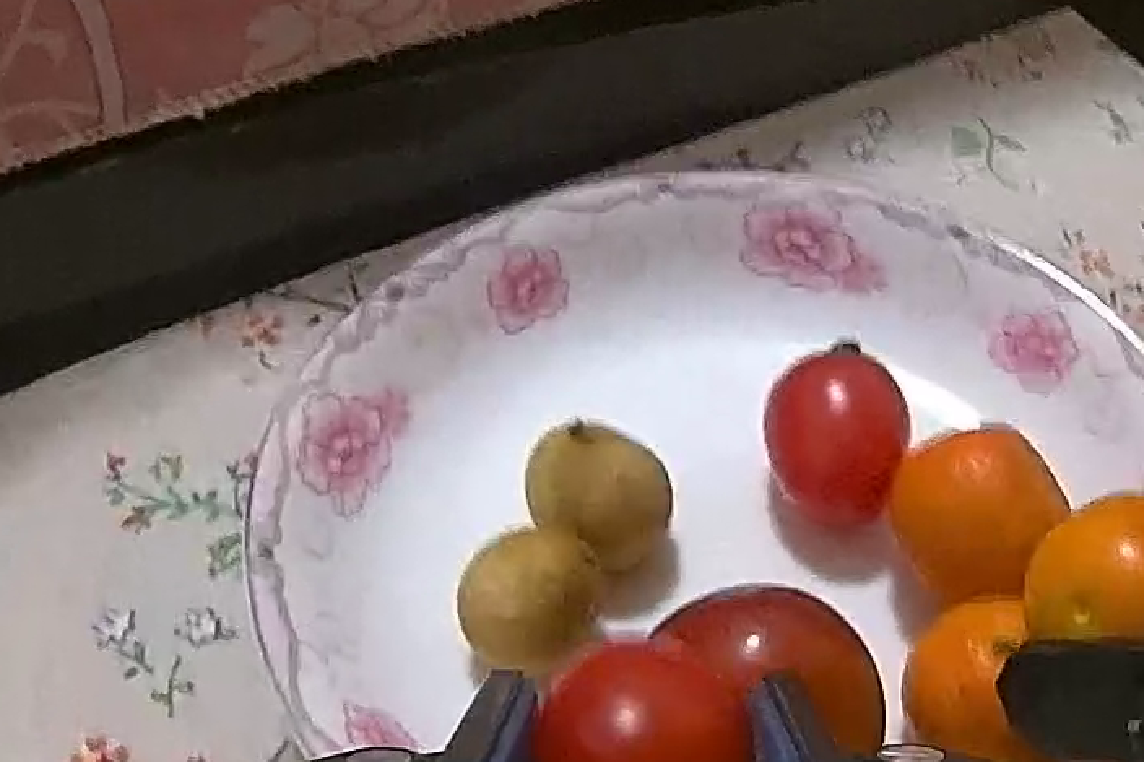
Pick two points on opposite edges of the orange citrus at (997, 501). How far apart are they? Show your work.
Physical size ≈ 3.3 cm
Edge pixels: (902, 563), (1050, 468)
Apparent size = sqrt((1050 - 902)^2 + (563 - 468)^2) = 176 px
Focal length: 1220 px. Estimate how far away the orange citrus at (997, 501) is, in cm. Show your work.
Distance from the camera = focal length * physical size / apparent size = 1220 * 3.3 / 176 = 22.9 cm
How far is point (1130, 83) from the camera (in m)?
0.374
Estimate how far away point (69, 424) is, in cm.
26.1
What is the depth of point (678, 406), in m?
0.263
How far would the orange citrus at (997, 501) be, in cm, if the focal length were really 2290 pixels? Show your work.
Distance from the camera = focal length * physical size / apparent size = 2290 * 3.3 / 176 = 42.9 cm
